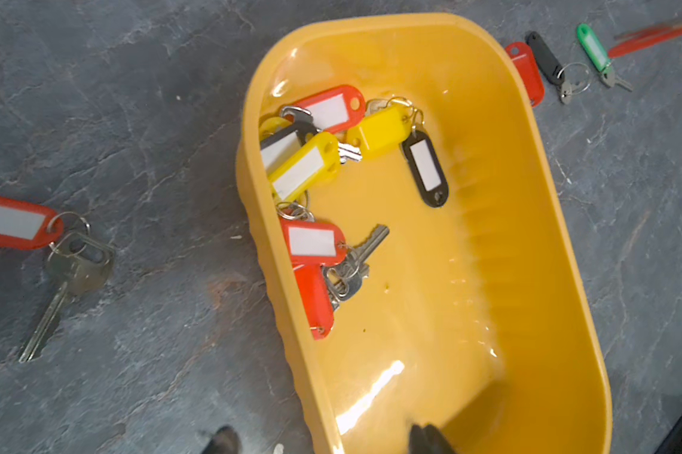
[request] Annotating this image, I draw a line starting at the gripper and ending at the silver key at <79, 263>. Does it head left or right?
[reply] Left.
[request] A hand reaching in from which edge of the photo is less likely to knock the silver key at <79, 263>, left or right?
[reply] Right.
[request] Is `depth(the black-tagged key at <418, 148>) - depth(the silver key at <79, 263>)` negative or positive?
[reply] Positive.
